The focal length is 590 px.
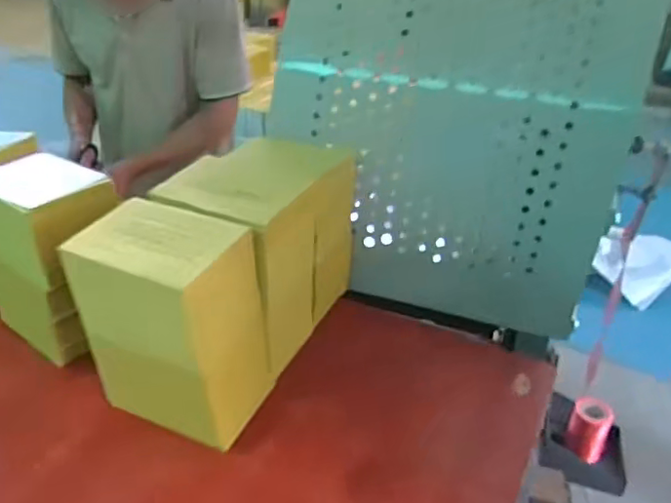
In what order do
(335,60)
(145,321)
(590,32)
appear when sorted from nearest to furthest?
(145,321) → (590,32) → (335,60)

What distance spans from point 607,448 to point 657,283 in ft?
3.073

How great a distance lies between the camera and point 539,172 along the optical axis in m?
0.756

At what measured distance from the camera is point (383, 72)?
0.790 m

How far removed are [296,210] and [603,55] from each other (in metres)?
0.401

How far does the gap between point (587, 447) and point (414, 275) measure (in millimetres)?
938

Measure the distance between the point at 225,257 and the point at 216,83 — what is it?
0.753 meters

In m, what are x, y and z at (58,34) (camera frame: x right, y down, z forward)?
(-0.587, -0.460, 1.220)

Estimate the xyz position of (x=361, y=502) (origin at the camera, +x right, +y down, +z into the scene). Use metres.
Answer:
(0.025, 0.248, 0.591)

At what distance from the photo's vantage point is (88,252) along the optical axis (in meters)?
0.567

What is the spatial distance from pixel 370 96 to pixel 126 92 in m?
0.630

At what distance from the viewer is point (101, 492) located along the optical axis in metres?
0.572

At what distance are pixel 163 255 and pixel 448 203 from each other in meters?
0.406

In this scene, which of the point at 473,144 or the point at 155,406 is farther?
the point at 473,144

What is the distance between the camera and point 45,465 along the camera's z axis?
0.601 metres

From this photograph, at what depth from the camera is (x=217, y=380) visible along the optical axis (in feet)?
2.032

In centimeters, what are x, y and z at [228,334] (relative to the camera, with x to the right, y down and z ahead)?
(-11.2, 8.7, 61.7)

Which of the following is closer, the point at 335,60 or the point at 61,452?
the point at 61,452

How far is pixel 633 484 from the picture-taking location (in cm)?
230.5

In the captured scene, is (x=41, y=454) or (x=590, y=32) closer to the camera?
(x=41, y=454)

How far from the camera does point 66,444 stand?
0.625 m

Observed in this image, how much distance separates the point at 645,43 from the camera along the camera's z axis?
0.707 m

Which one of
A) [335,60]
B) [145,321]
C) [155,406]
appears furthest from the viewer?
[335,60]
